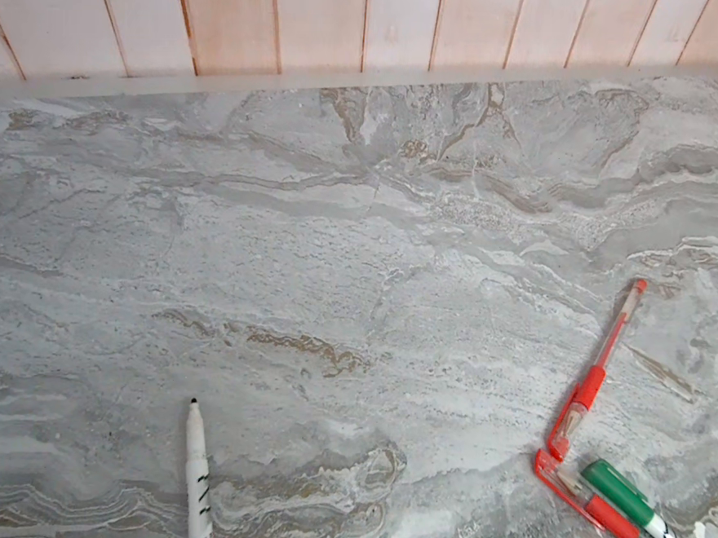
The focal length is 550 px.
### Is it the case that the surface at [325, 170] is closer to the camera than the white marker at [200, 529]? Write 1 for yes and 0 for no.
0

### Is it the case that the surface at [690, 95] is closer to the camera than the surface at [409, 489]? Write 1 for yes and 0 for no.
0

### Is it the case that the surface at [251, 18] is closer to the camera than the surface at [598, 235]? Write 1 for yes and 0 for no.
0

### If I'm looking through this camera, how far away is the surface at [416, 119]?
45.0 centimeters

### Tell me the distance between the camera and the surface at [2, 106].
42.3 centimeters

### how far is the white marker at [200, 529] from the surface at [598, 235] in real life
31.8 centimeters

